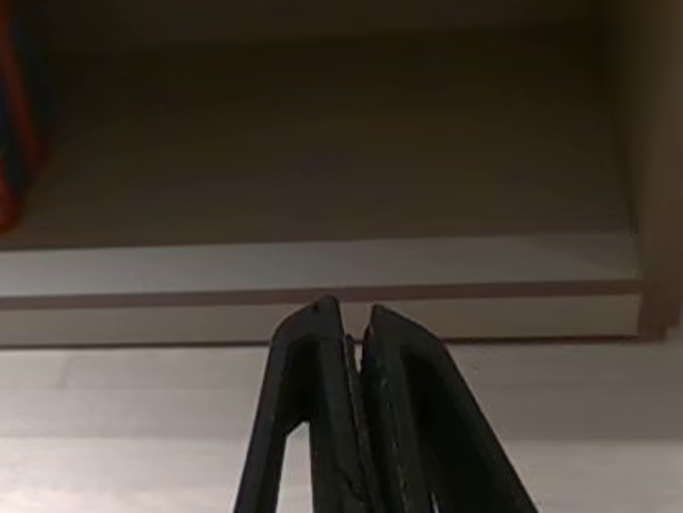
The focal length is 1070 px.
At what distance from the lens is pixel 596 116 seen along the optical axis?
1.209 m

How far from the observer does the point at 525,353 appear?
1050 mm

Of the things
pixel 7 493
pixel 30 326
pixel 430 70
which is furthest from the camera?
pixel 430 70

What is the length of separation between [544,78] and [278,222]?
1.235 ft

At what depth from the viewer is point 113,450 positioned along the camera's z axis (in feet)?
3.256

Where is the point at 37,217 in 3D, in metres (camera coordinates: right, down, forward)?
(-0.332, -0.042, 1.165)

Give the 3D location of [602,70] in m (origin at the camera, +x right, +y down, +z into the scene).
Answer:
(0.298, -0.210, 1.278)

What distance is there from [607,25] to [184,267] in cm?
54.1

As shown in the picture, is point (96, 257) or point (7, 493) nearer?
point (7, 493)

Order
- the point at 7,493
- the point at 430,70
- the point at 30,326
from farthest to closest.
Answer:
the point at 430,70
the point at 30,326
the point at 7,493

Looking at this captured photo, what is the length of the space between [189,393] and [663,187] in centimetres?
47.6

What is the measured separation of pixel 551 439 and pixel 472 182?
302 millimetres

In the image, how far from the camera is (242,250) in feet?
3.589

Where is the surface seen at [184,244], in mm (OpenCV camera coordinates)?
(-162, -12, 1107)

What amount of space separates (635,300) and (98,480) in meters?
0.527

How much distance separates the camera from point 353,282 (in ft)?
3.368

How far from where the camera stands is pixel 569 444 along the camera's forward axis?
3.144 ft

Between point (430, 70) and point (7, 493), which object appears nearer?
point (7, 493)

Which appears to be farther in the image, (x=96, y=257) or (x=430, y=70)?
(x=430, y=70)

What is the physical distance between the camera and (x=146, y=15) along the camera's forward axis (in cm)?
140.4

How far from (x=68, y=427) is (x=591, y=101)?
671 millimetres

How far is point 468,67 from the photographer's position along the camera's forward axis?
1.314m

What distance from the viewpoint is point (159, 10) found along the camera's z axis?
1400 mm
